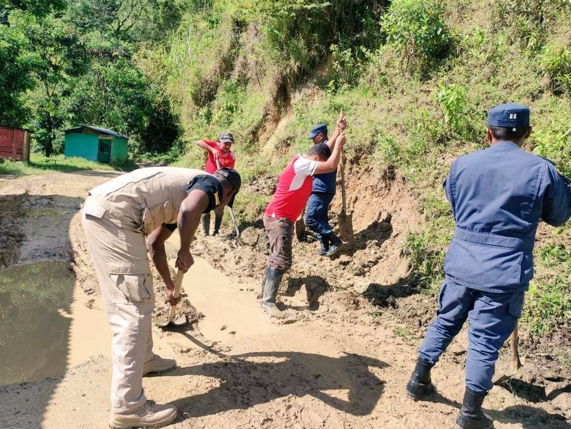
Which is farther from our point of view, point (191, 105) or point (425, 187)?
point (191, 105)

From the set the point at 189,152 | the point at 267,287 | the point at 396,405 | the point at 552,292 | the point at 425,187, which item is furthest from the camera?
the point at 189,152

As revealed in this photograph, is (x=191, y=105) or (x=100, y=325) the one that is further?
(x=191, y=105)

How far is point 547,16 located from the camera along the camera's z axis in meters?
6.52

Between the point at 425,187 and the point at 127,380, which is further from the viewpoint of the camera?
the point at 425,187

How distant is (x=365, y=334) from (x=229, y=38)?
1294 cm

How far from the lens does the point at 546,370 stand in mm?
3263

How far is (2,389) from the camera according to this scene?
9.53ft

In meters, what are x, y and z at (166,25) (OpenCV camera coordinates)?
(-7.04, -11.15, 25.19)

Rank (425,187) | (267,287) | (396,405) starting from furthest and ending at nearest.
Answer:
(425,187), (267,287), (396,405)

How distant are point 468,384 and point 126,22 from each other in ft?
117

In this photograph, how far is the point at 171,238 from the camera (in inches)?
274

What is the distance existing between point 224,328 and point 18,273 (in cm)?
292

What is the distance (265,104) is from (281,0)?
2499 millimetres

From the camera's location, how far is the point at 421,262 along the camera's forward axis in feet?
16.0

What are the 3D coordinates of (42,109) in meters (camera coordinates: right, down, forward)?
(-10.45, -4.51, 18.24)

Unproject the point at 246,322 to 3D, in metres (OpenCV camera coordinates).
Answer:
(-0.39, 1.08, 4.28)

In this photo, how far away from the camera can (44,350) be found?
350cm

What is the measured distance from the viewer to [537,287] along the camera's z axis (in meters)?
3.88

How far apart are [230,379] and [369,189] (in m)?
4.05

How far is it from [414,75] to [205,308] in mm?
5456

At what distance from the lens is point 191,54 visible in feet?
57.4

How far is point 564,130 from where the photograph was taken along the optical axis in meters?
4.96
